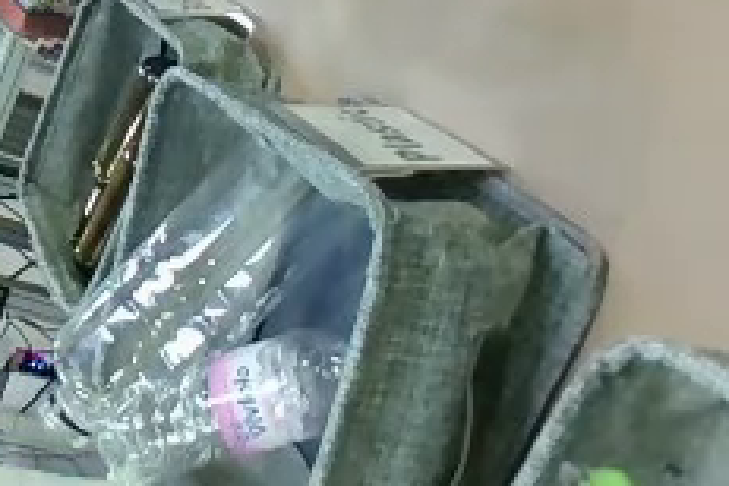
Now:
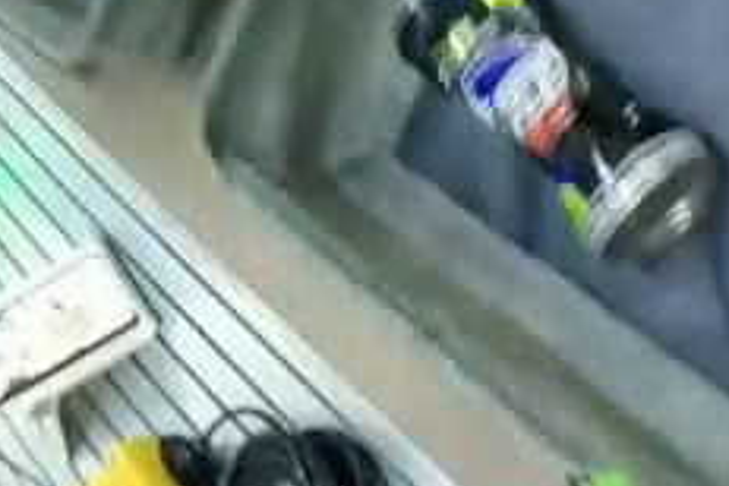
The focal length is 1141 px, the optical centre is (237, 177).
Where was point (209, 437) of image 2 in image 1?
out of view
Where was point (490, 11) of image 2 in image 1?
out of view
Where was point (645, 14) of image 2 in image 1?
out of view
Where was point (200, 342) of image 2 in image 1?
out of view
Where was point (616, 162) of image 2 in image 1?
out of view
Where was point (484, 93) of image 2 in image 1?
out of view
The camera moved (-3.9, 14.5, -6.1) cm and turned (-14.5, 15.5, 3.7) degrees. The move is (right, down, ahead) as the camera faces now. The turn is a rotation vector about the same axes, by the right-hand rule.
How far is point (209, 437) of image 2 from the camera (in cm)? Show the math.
In image 1: out of view, so can't triangulate
Depth by eye ≈ 77.8 cm
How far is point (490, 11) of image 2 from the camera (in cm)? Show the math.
In image 1: out of view, so can't triangulate
Depth by eye ≈ 42.0 cm
